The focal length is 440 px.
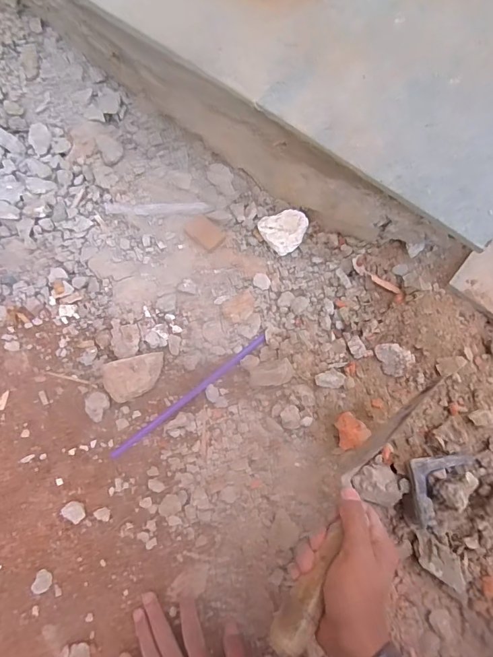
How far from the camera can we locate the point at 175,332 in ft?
1.991

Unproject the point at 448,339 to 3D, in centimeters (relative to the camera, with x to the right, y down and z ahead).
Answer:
(24.4, 1.3, 53.2)

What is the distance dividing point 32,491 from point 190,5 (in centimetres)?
63.4

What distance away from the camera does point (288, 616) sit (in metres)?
0.361

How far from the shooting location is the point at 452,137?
493 mm

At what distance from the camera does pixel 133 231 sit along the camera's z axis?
64.3 centimetres

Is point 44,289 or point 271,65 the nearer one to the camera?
point 271,65

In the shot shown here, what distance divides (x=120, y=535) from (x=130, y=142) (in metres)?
0.551

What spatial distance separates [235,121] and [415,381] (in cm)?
39.9

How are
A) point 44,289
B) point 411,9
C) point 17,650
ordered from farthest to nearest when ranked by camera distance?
point 44,289, point 411,9, point 17,650

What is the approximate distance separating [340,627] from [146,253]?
1.636 feet

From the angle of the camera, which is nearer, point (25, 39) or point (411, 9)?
point (411, 9)

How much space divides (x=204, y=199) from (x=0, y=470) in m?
0.455

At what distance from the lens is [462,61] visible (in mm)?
516

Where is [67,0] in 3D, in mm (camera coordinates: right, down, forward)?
(-238, -437, 585)

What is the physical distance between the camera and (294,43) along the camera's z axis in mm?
522

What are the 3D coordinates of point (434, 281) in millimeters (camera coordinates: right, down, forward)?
(239, -60, 559)

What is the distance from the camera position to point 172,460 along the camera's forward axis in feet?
1.834

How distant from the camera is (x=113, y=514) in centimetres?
53.3

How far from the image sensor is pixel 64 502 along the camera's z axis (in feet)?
1.770

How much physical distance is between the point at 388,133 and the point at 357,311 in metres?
0.217

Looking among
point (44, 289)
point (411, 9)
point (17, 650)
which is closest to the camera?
point (17, 650)
